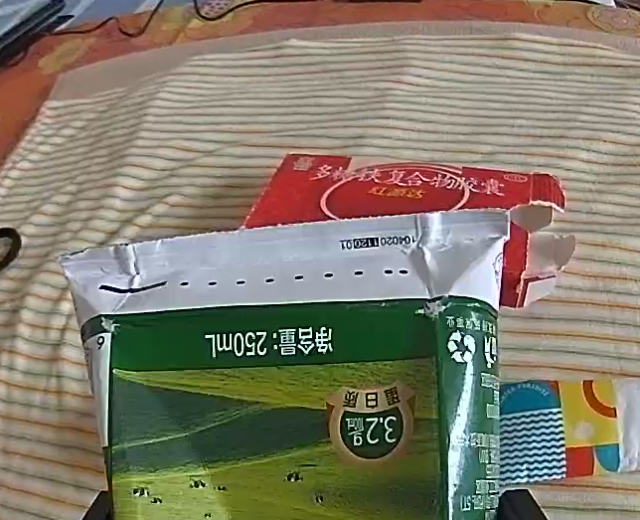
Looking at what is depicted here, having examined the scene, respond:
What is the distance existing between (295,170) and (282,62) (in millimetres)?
149

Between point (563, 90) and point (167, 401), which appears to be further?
point (563, 90)

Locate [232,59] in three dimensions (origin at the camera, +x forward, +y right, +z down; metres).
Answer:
(0.447, -0.066, -0.154)

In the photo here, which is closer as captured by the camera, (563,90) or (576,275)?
(576,275)

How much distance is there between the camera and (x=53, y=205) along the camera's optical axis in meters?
0.38

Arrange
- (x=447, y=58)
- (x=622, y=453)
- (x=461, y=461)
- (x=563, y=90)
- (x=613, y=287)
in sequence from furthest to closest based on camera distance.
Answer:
(x=447, y=58)
(x=563, y=90)
(x=613, y=287)
(x=622, y=453)
(x=461, y=461)

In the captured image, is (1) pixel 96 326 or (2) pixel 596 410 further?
(2) pixel 596 410

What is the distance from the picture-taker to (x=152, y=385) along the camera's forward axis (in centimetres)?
10.2

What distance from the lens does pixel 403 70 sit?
1.324 feet

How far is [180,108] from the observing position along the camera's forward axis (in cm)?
41.6

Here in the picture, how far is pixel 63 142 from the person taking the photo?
17.07 inches

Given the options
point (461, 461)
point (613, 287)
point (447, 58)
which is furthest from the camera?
point (447, 58)

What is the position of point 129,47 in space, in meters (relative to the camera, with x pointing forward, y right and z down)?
(0.558, -0.184, -0.213)

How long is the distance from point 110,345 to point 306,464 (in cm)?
4.1

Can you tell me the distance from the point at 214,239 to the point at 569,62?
36.4cm

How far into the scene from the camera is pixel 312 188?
0.31 m

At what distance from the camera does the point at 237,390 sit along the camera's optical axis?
100 millimetres

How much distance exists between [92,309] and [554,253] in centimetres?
22.3

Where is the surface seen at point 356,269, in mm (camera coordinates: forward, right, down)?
(105, 6, 2)

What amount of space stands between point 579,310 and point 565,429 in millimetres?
69

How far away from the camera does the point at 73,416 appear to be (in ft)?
0.88

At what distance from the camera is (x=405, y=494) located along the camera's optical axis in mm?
91

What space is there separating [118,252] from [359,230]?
46 mm
